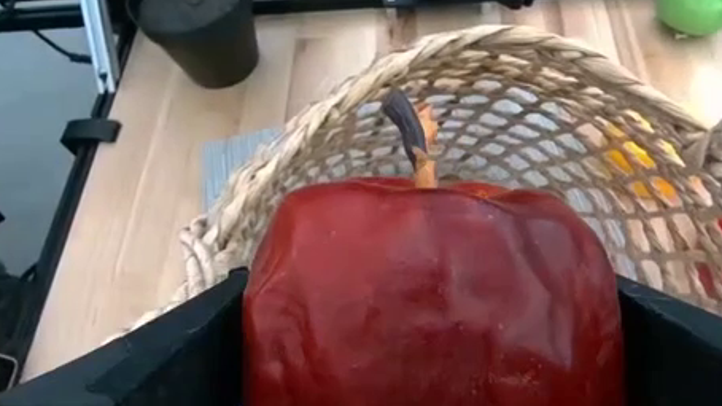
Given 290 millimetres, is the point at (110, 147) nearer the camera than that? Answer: no
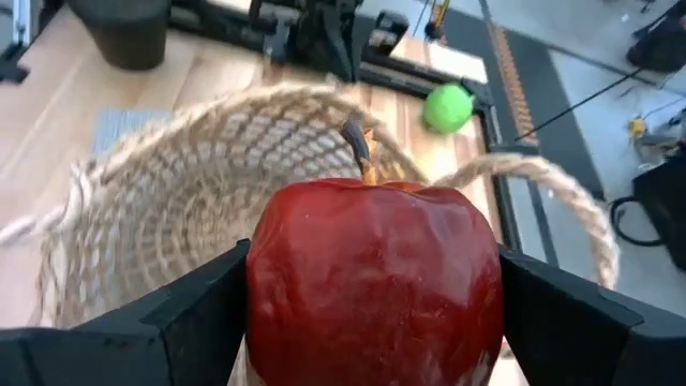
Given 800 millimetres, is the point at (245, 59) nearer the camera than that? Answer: yes
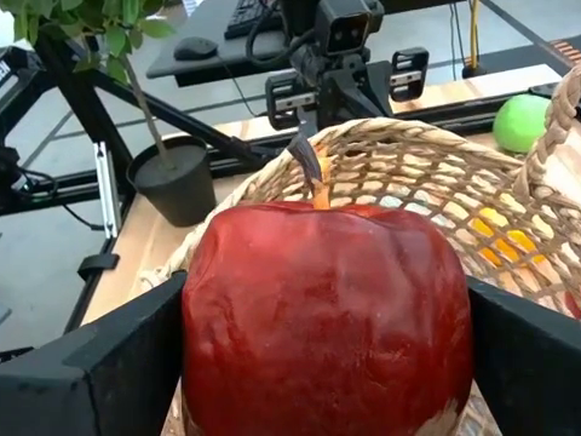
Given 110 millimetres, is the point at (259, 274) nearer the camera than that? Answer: yes
